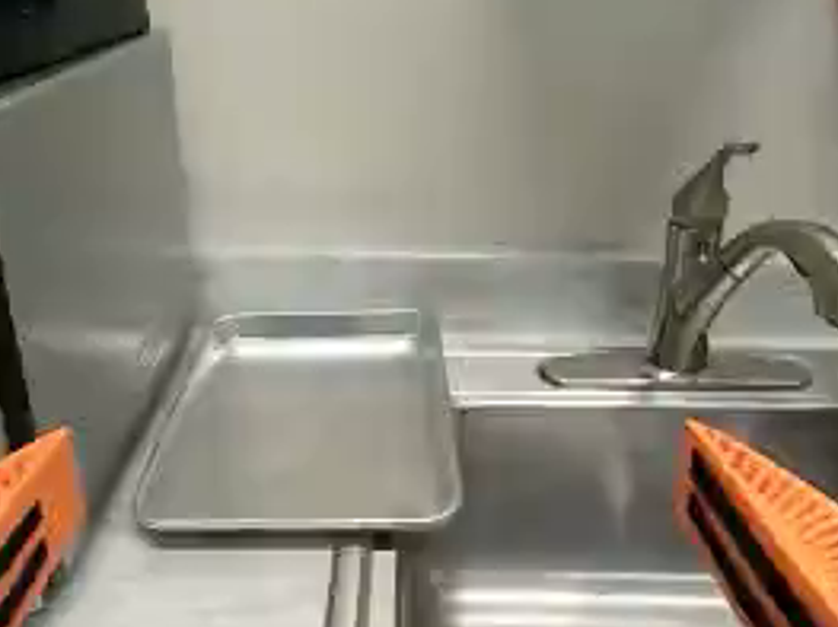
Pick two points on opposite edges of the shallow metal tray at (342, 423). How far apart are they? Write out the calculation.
Actual size ≈ 24.4 cm
Endpoints: (167, 423), (450, 423)
Apparent size = 450 − 167 = 283 px
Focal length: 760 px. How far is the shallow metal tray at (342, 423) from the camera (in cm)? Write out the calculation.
Depth = focal length × actual size / apparent size = 760 × 24.4 / 283 = 65.5 cm
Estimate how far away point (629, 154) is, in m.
0.772
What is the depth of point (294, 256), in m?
0.806
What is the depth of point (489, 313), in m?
0.813
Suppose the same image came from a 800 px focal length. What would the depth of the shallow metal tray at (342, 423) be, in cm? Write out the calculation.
Depth = focal length × actual size / apparent size = 800 × 24.4 / 283 = 69.0 cm
